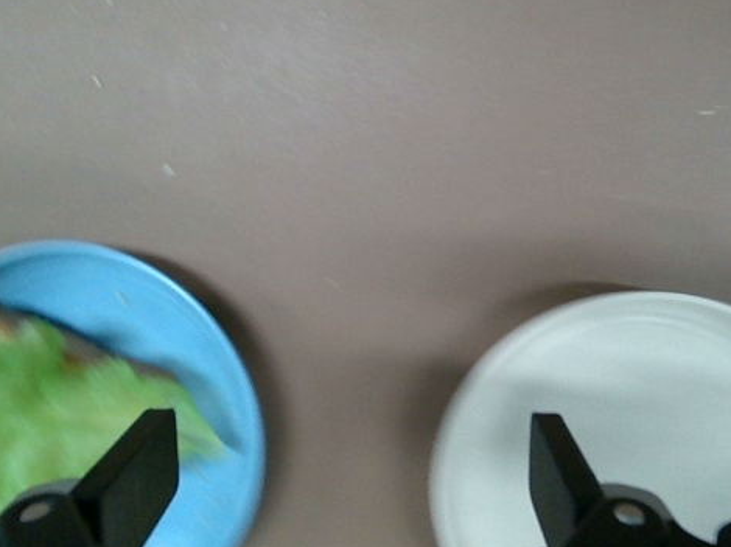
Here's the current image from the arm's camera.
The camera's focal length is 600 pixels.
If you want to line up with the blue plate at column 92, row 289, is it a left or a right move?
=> The answer is left.
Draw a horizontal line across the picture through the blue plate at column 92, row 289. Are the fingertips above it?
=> No.
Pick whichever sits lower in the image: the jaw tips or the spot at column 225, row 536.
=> The spot at column 225, row 536 is lower in the image.
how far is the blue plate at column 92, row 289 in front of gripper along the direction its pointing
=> 14.9 cm more.
